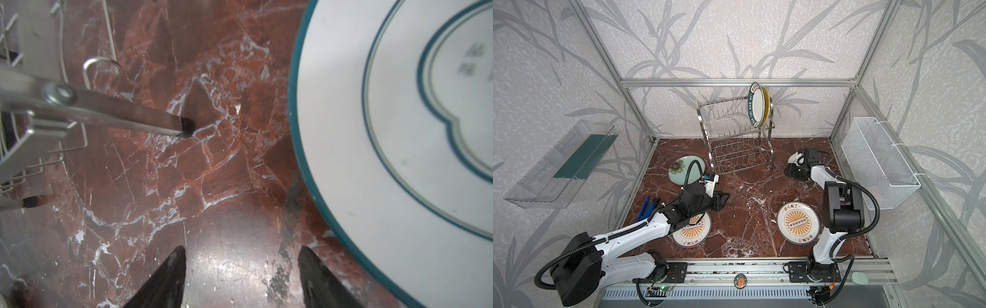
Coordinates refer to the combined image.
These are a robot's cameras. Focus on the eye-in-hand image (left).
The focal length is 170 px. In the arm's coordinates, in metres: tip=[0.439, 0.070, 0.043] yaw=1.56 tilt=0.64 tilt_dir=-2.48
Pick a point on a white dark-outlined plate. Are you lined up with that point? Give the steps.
White dark-outlined plate: at (399, 133)
Spot straight below the gripper: (256, 232)
Error right in the picture ≈ 0.077 m
Error up in the picture ≈ 0.061 m
Picture right, in the arm's axes = (cos(yaw), sin(yaw)) = (cos(1.56), sin(1.56)) = (0.011, 1.000)
Picture up, in the arm's axes = (-sin(yaw), cos(yaw)) = (-1.000, 0.011)
Move = error right × picture right + error up × picture up = 0.077 × (0.011, 1.000) + 0.061 × (-1.000, 0.011) = (-0.060, 0.078) m
Target = tip + move = (0.439, 0.070) + (-0.060, 0.078) = (0.379, 0.148) m
Distance to move = √((-0.060)² + 0.078²) = 0.098 m
Lined up (within 0.02 m)? 0.098 ≥ 0.02, so no
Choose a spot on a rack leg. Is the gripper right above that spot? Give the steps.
Rack leg: at (133, 117)
Spot straight below the gripper: (256, 232)
Error right in the picture ≈ -0.056 m
Error up in the picture ≈ 0.071 m
Picture right, in the arm's axes = (cos(yaw), sin(yaw)) = (cos(1.56), sin(1.56)) = (0.011, 1.000)
Picture up, in the arm's axes = (-sin(yaw), cos(yaw)) = (-1.000, 0.011)
Move = error right × picture right + error up × picture up = -0.056 × (0.011, 1.000) + 0.071 × (-1.000, 0.011) = (-0.072, -0.055) m
Target = tip + move = (0.439, 0.070) + (-0.072, -0.055) = (0.367, 0.015) m
Distance to move = √((-0.072)² + (-0.055)²) = 0.091 m
Lined up (within 0.02 m)? 0.091 ≥ 0.02, so no
